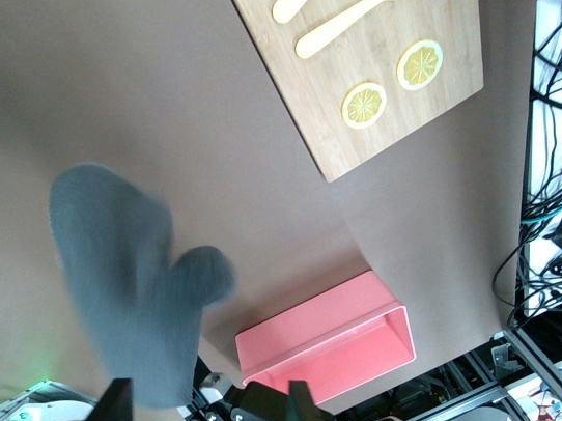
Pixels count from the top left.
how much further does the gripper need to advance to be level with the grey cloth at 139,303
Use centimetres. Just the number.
11.4

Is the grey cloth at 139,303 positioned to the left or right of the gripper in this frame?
left

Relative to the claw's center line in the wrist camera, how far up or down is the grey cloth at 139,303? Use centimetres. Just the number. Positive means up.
1.3

